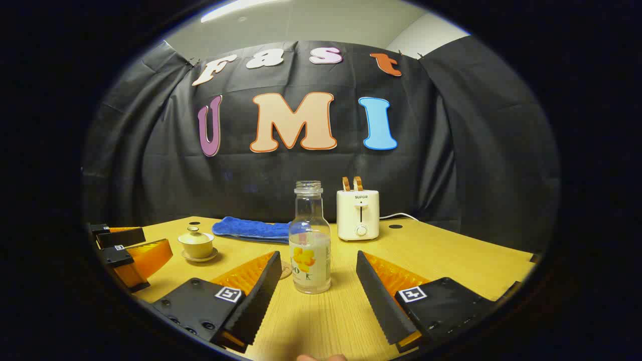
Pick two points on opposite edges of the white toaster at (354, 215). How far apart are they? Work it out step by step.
Physical size ≈ 13.4 cm
Endpoints: (336, 215), (379, 215)
Apparent size = 379 − 336 = 43 px
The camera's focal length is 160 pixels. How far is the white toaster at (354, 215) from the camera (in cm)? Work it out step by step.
Depth = focal length × physical size ÷ apparent size = 160 × 13.4 ÷ 43 = 49.9 cm
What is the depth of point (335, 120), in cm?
68.4
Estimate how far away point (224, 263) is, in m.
0.28
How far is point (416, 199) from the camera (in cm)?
71.0
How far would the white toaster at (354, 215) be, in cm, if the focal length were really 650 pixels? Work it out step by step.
Depth = focal length × physical size ÷ apparent size = 650 × 13.4 ÷ 43 = 202.6 cm
